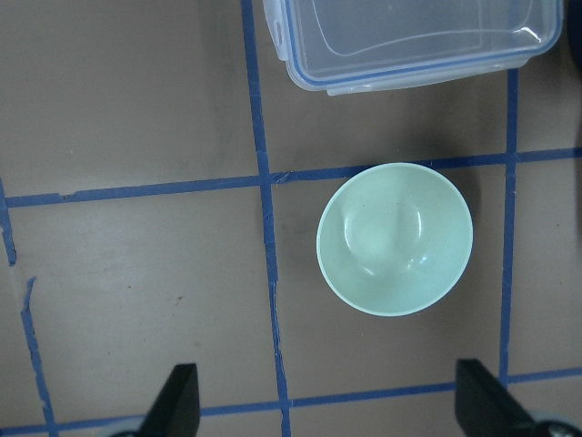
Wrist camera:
<question>What's the left-right separation from the fingertips to the green bowl at 395,231? Roughly is fine.</question>
<answer>right by 88 millimetres</answer>
<question>Up or down, in the image from the gripper's camera, to point the fingers at the green bowl at 395,231?</question>
<answer>up</answer>
<question>if the hand moves 400 millimetres straight ahead, does it still fall short of the green bowl at 395,231</question>
<answer>no</answer>
